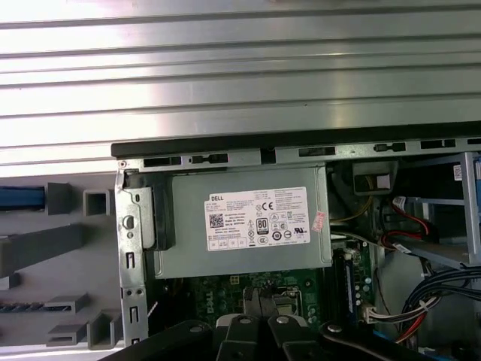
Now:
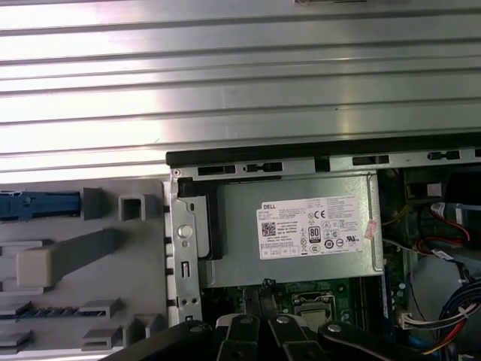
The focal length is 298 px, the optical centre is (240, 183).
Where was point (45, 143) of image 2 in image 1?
[13, 138]
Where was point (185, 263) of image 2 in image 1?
[130, 254]
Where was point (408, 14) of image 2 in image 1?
[376, 11]
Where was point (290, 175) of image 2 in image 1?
[237, 167]
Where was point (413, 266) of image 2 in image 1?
[380, 261]
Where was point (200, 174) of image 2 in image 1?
[146, 165]
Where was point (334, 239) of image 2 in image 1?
[281, 231]
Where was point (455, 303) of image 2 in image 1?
[417, 296]
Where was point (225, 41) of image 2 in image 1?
[194, 37]
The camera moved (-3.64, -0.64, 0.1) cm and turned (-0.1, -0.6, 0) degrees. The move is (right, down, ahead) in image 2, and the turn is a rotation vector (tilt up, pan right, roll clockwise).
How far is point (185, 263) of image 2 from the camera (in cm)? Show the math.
Match in image 1: (130, 254)
Lens distortion: small
With the camera's turn undone = (130, 254) rotated by (0.1, 0.6, 0) degrees = (134, 253)
Parallax in x = 134 - 185 = -51 px
Pixels from centre = 134 - 240 = -106 px
Depth = (focal length * move right - pixels from centre * move ahead) / parallax = (298 * (-3.64) - (-106) * 0.1) / (-51) = (-1084.72 - (-10.6)) / (-51) = -1074.12 / (-51) = 21.1 cm
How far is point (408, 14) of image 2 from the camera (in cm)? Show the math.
Match in image 1: (376, 11)
Lens distortion: small
With the camera's turn undone = (376, 11) rotated by (0.1, 0.6, 0) degrees = (380, 9)
Parallax in x = 380 - 408 = -28 px
Pixels from centre = 380 - 240 = 140 px
Depth = (focal length * move right - pixels from centre * move ahead) / parallax = (298 * (-3.64) - 140 * 0.1) / (-28) = (-1084.72 - 14) / (-28) = -1098.72 / (-28) = 39.2 cm
